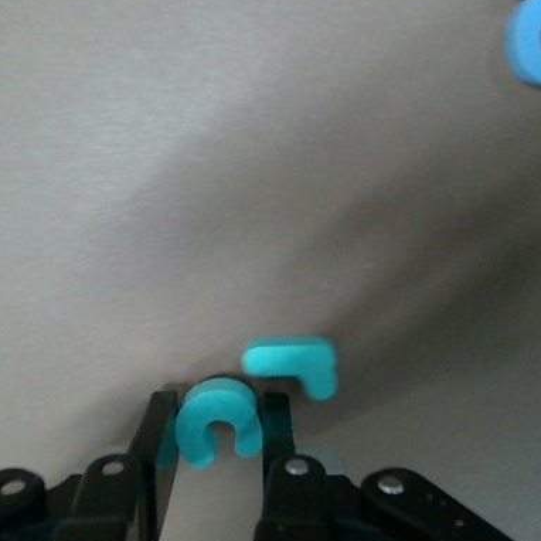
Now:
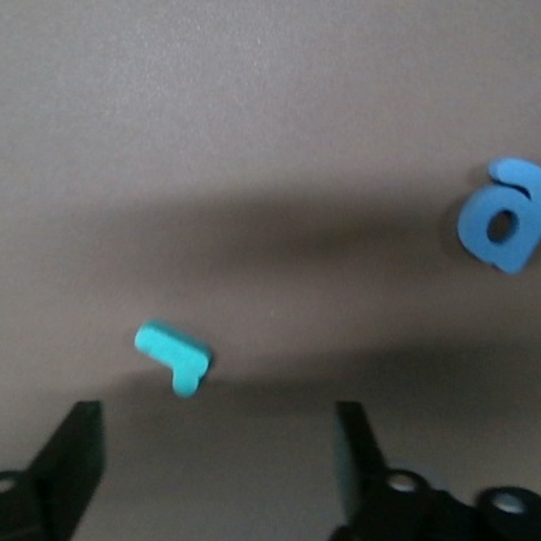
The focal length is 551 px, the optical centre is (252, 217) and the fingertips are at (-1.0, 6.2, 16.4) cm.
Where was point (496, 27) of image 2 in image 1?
out of view
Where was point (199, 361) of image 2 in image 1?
[323, 354]
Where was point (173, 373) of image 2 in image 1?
[302, 379]
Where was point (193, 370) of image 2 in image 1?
[321, 366]
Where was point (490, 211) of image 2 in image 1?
[537, 28]
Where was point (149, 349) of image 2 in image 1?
[266, 368]
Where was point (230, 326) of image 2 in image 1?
[334, 301]
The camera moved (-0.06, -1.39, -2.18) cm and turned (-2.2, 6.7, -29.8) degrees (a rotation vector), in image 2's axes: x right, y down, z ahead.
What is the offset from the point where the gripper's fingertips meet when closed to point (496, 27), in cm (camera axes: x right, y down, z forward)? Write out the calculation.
Match in image 1: out of view, so can't triangulate
Depth by eye ≈ 16.9 cm
Right of the camera = (x - centre x) × depth / focal length = (496 - 252) × 16.9 / 551 = 7.5 cm
Down from the camera = (y - centre y) × depth / focal length = (27 - 217) × 16.9 / 551 = -5.8 cm
From the fingertips = (right, down, depth) - fingertips = (7.5, -5.8, 16.9) - (-1.0, 6.2, 16.4) = (8.5, -12.0, 0.5) cm
Would the fingertips close on that exact spot? no
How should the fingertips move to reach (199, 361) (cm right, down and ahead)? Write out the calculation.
Match in image 1: (323, 354)
Lens distortion: small
Without the rotation = (323, 354) rotated by (2.2, -6.7, 29.8) degrees = (190, 333)
Disparity in y = 333 - 361 = -28 px
Pixels from centre = 333 - 217 = 116 px
Depth = (focal length × move down - pixels from centre × move ahead) / disparity = (551 × (-1.39) - 116 × (-2.18)) / (-28) = (-765.89 - (-252.88)) / (-28) = -513.01 / (-28) = 18.3 cm
Right of the camera = (x - centre x) × depth / focal length = (199 - 252) × 18.3 / 551 = -1.8 cm
Down from the camera = (y - centre y) × depth / focal length = (361 - 217) × 18.3 / 551 = 4.8 cm
From the fingertips = (right, down, depth) - fingertips = (-1.8, 4.8, 18.3) - (-1.0, 6.2, 16.4) = (-0.8, -1.4, 1.9) cm
Would the fingertips close on that exact spot? no
